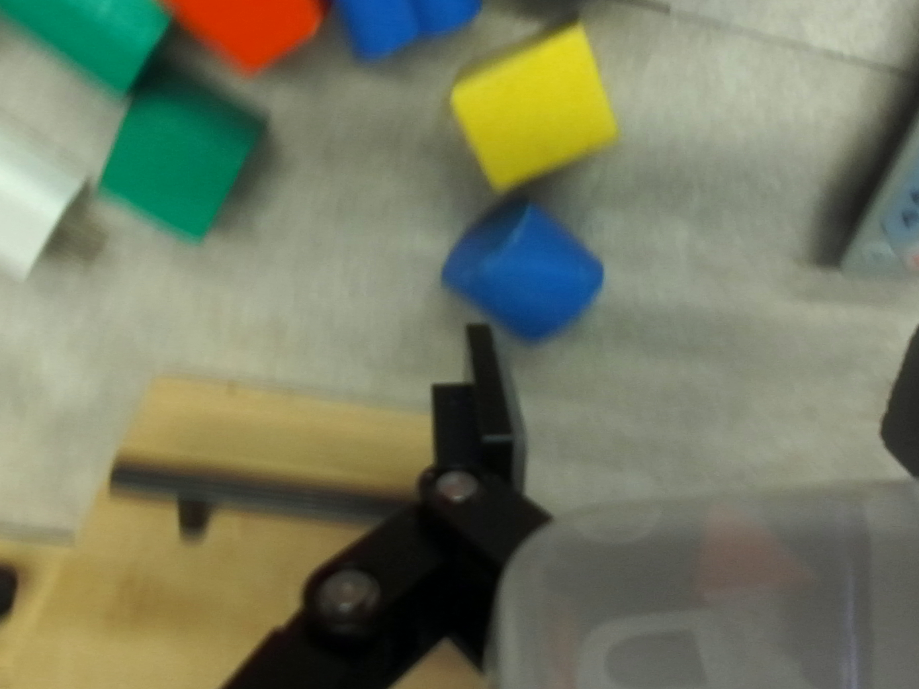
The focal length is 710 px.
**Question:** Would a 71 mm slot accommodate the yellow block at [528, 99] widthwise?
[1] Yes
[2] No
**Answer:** [1]

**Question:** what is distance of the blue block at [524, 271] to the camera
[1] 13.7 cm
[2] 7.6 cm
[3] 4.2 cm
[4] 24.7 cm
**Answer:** [4]

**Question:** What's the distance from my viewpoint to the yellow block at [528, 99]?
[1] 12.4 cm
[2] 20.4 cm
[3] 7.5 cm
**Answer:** [2]

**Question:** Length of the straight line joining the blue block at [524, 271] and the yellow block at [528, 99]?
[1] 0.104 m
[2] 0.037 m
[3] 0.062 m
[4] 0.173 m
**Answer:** [3]

